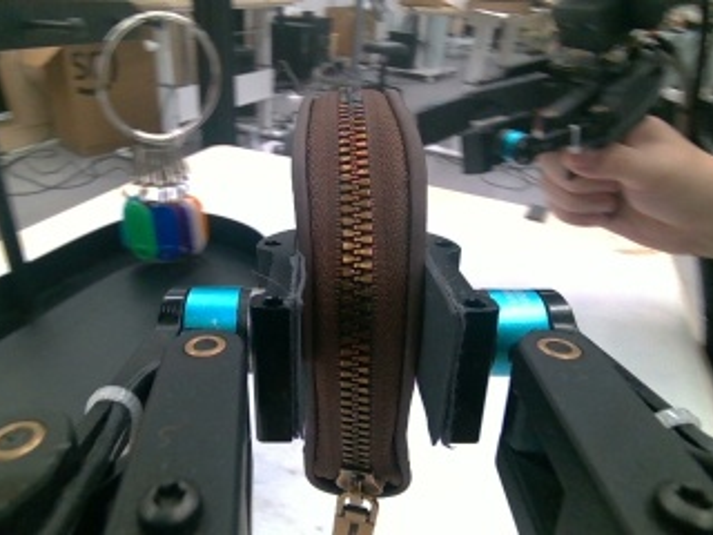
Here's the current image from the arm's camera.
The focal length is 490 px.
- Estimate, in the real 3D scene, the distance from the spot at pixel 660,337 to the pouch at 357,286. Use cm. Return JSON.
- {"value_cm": 35.1}
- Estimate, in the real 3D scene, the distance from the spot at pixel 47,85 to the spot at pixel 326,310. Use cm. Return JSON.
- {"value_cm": 280.0}
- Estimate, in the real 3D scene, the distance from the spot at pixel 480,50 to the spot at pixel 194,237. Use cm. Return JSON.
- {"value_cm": 257.2}
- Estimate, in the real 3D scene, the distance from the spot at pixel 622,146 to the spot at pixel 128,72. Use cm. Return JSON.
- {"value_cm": 254.9}
